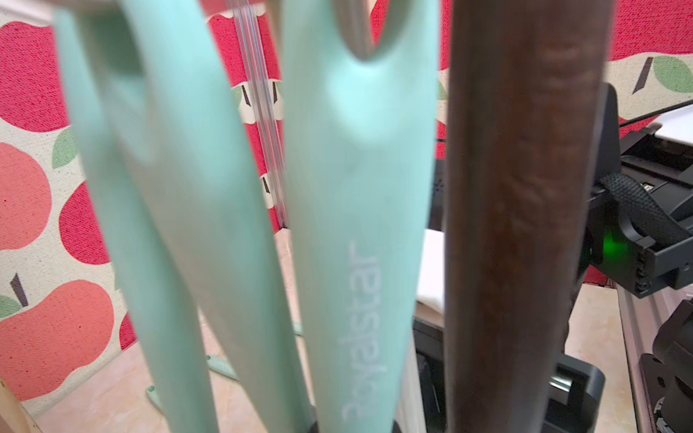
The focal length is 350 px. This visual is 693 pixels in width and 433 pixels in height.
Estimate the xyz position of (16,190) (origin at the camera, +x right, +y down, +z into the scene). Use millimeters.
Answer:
(-443, -31, 487)

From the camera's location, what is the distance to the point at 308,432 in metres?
0.083

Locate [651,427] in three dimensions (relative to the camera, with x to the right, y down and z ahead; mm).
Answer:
(336, 219, 371)

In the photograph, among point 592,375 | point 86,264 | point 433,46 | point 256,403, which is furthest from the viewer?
point 86,264

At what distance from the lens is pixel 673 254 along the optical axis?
0.176 meters

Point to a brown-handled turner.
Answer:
(512, 199)

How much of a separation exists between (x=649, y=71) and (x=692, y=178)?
0.438 m

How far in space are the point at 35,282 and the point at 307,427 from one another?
60.4 cm

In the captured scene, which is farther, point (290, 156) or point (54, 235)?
point (54, 235)

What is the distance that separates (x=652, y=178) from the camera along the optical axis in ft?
0.647

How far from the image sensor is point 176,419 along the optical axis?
0.085 metres

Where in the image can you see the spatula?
(358, 254)

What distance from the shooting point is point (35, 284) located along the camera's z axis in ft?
1.664

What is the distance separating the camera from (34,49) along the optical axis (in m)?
0.497

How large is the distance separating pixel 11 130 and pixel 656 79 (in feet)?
2.893

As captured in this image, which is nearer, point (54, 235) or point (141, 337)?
point (141, 337)

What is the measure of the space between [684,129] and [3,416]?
54.8 centimetres

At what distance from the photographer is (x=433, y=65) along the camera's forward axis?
0.050 m

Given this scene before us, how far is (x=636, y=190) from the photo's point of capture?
0.584 ft
